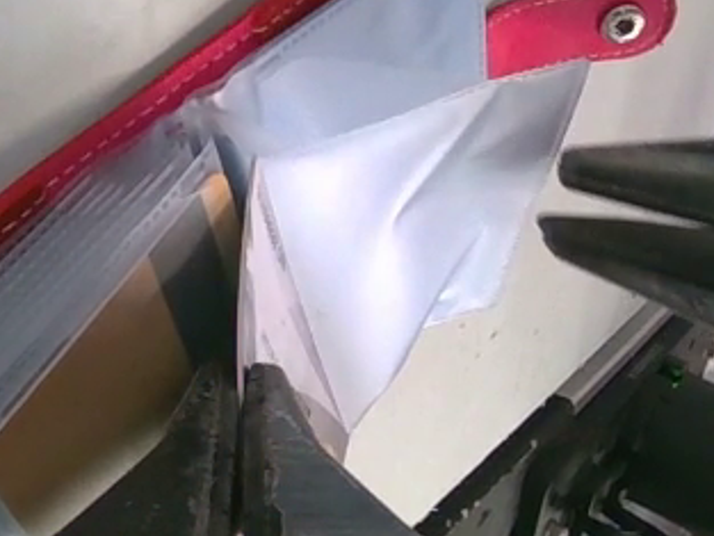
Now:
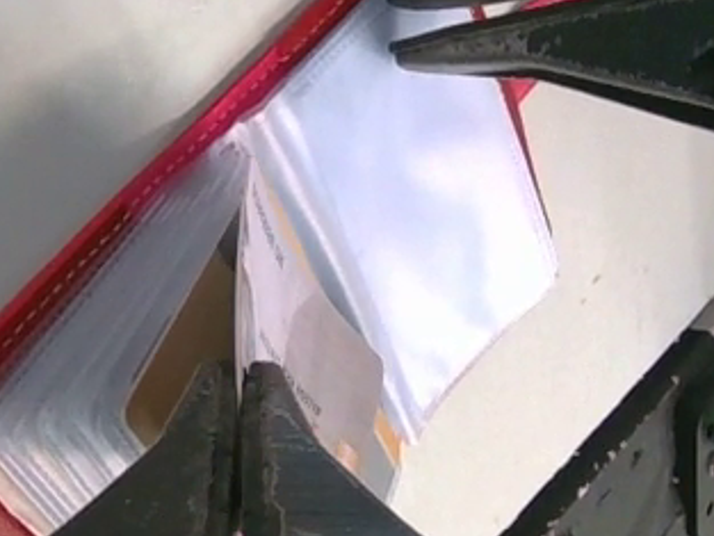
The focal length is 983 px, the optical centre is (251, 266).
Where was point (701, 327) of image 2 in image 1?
[565, 394]
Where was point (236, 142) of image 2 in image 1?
[186, 125]
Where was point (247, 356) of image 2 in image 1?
on the gripper
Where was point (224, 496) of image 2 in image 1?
on the gripper
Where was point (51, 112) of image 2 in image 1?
out of view
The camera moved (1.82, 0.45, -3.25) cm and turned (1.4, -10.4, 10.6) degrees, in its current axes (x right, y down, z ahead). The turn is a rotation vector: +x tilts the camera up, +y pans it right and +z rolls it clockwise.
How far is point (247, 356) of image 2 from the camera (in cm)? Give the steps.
Same point in image 1: it moves with the camera, so can't triangulate
Depth ~ 14.6 cm
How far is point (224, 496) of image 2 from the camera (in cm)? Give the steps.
Same point in image 1: it moves with the camera, so can't triangulate
Depth ~ 9.5 cm
